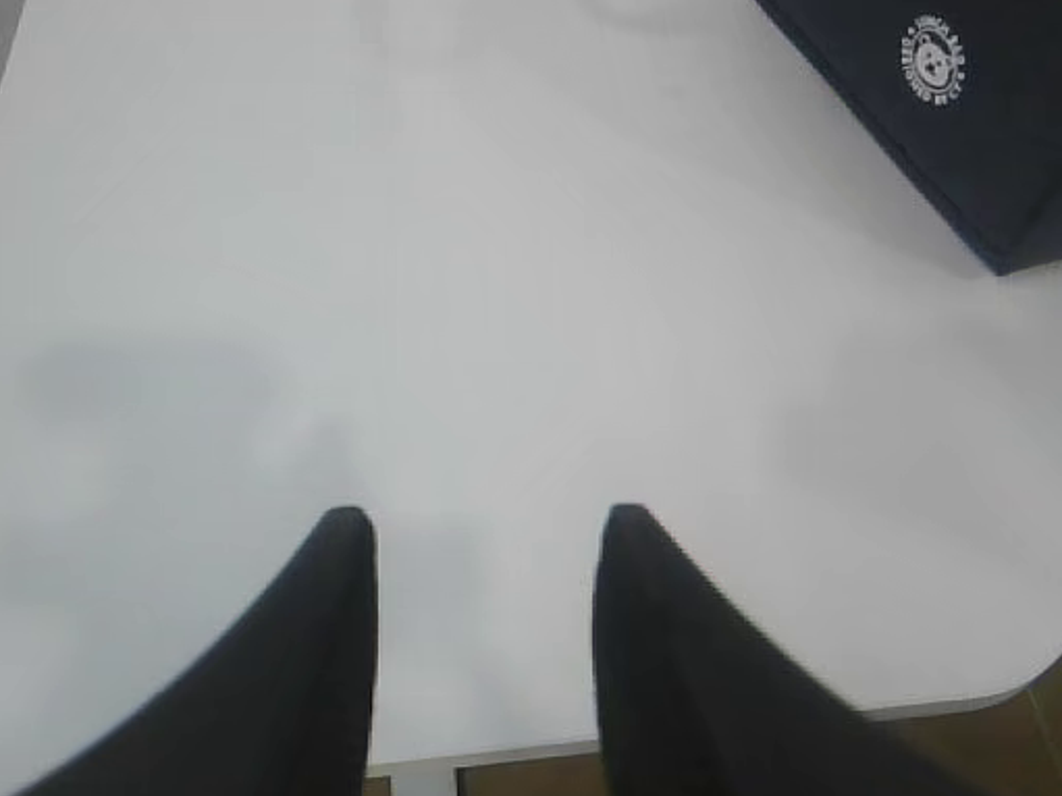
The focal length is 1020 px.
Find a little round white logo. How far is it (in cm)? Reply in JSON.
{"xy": [934, 61], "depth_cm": 40.0}
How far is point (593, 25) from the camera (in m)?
0.538
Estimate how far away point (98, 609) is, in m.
0.374
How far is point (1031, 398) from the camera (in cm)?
38.0
